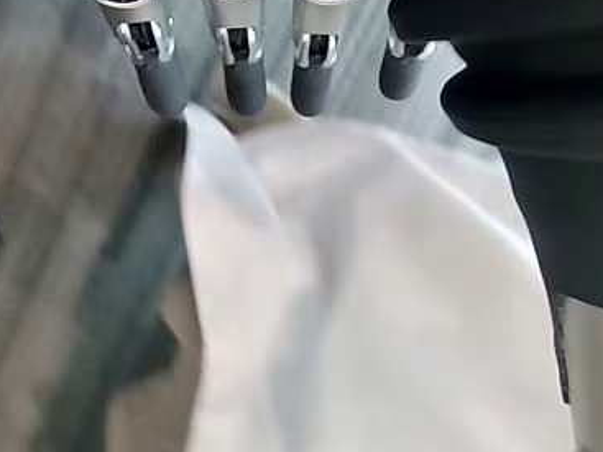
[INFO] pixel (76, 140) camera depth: 570 mm
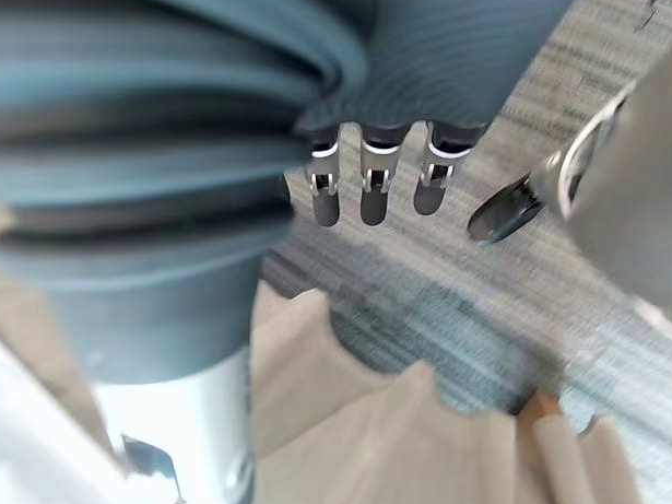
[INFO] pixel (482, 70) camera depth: 76 mm
